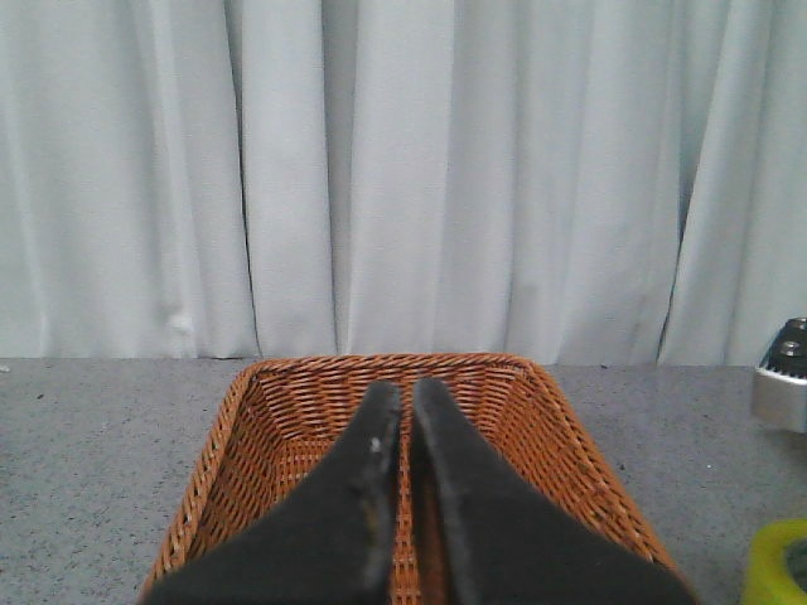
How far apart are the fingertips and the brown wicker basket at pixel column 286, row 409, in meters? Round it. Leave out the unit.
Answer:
0.39
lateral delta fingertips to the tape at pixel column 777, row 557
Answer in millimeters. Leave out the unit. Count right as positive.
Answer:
198
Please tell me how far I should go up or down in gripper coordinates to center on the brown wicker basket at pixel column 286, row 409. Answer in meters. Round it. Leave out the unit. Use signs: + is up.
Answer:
-0.20
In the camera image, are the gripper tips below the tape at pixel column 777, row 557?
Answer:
no
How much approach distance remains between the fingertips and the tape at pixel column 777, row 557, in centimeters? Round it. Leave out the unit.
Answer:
16
